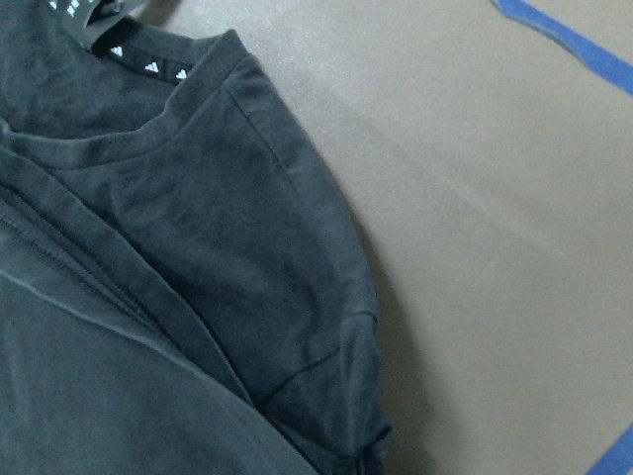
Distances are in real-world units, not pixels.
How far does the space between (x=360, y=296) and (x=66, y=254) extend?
0.145 meters

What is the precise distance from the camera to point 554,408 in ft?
0.586

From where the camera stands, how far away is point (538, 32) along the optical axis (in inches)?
7.61

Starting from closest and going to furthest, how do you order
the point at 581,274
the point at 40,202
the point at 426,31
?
the point at 581,274, the point at 426,31, the point at 40,202

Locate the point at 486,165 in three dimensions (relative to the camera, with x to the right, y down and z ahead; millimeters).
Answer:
(71, -30, 193)

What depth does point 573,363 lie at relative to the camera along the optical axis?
0.178 meters

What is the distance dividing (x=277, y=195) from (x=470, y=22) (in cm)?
11.4

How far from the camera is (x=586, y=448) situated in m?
0.175

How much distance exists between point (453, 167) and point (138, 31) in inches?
6.86

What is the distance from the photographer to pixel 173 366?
0.662ft

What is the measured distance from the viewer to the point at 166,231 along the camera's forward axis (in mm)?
220

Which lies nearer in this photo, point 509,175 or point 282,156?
point 509,175

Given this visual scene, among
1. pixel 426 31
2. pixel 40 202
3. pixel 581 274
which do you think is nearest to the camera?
pixel 581 274

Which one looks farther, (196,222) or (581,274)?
(196,222)

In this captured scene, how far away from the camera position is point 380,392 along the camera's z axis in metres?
0.195

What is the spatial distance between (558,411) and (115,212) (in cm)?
21.5

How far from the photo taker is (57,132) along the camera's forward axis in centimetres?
24.0

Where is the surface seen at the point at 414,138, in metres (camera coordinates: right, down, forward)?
(0.043, -0.043, 0.202)

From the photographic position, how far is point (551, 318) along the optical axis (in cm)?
18.2

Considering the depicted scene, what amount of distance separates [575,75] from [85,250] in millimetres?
235

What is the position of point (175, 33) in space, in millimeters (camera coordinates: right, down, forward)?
(-73, -105, 236)

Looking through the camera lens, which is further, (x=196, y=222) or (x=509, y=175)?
(x=196, y=222)

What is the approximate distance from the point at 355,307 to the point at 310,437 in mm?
57
